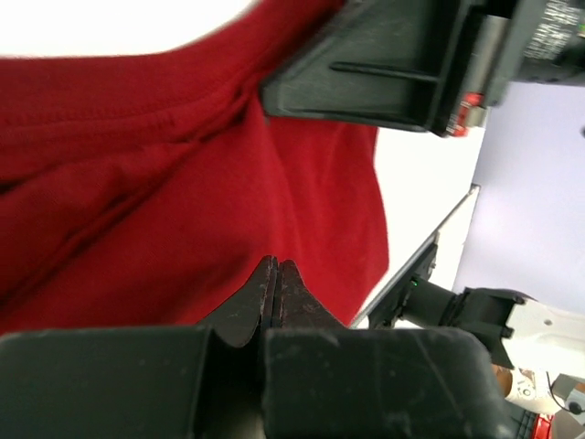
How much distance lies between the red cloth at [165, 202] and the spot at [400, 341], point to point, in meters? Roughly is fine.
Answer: 0.12 meters
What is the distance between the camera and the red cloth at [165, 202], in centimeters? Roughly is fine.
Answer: 13 centimeters
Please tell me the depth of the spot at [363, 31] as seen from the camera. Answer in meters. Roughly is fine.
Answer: 0.15 meters
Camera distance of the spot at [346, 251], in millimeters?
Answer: 237 millimeters
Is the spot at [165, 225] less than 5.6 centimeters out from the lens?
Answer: Nope
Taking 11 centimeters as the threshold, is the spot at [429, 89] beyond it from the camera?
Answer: Yep
